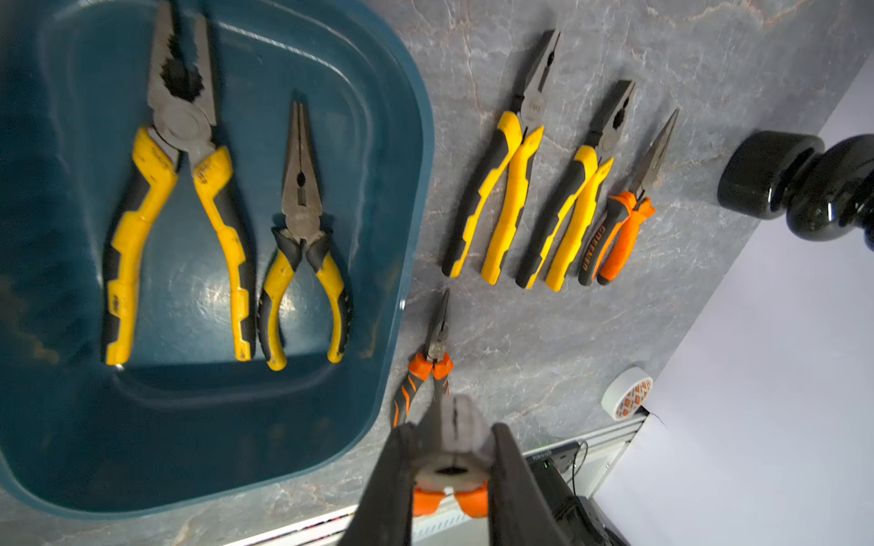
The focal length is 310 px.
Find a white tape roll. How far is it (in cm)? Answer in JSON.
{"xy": [626, 393], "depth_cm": 49.1}
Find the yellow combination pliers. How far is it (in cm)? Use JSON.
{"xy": [180, 88], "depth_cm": 13.9}
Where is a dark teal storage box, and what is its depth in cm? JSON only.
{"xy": [183, 427], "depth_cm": 19.8}
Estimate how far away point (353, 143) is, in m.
0.185
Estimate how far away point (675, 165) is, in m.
0.328
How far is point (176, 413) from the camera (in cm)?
20.2
